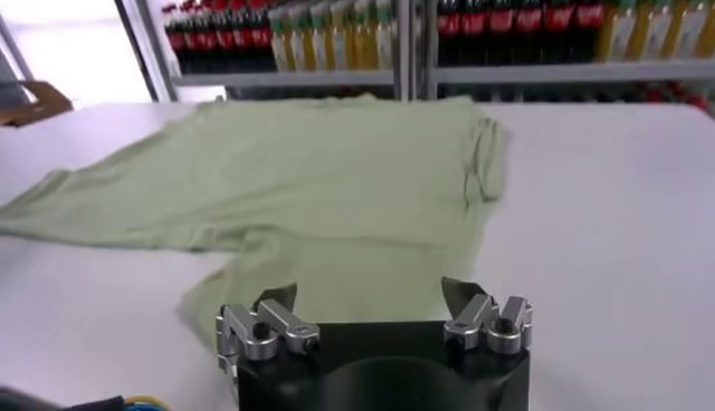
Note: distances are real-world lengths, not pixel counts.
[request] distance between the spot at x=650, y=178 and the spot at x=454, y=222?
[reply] 22.2 centimeters
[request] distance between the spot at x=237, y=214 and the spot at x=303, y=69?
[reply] 97.1 centimeters
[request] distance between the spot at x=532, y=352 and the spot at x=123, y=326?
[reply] 30.5 centimeters
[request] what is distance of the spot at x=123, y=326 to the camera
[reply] 29.2 centimeters
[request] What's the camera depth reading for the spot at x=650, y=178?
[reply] 38.8 centimeters
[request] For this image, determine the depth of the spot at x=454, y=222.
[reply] 36.1 centimeters
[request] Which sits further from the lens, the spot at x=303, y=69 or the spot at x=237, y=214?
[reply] The spot at x=303, y=69
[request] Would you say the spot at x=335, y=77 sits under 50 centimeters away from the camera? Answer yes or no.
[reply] No
